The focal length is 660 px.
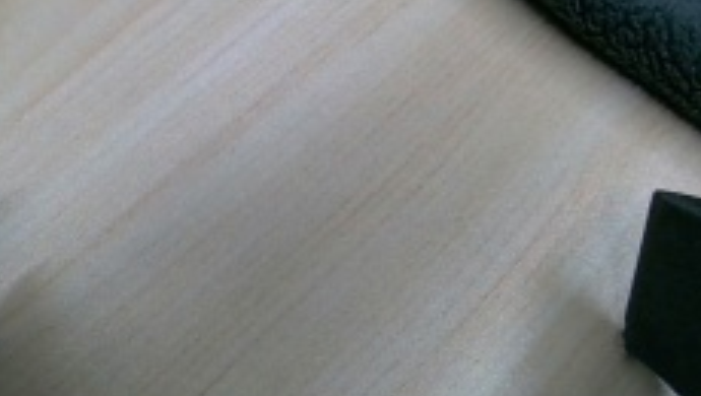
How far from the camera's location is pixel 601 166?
0.118 meters

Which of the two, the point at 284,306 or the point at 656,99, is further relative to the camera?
the point at 656,99

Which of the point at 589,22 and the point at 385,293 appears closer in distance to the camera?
the point at 385,293

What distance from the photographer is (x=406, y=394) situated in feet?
0.322

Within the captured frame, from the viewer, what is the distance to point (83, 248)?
9.9 cm

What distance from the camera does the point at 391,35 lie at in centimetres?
12.4

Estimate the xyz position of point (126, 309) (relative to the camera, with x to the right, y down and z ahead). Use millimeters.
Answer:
(-34, 17, 97)

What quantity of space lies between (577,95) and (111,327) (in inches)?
3.48

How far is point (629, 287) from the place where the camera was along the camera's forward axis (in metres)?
0.110

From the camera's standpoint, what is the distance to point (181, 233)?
0.337 feet

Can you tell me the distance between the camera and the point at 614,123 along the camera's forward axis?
122 mm

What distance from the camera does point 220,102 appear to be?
11.3 cm

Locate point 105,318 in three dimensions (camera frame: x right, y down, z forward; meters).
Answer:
(-0.037, 0.018, 0.096)

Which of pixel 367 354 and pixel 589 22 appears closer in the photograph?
pixel 367 354

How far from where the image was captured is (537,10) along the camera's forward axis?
0.428ft

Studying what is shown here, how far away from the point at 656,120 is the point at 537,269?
3.7 cm

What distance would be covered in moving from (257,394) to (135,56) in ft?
0.205

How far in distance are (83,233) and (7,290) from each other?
1.4 centimetres

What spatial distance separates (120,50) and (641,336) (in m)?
0.095

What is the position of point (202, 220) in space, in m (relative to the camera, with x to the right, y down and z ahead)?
(-0.024, 0.004, 0.104)

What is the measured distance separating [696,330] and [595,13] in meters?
0.063
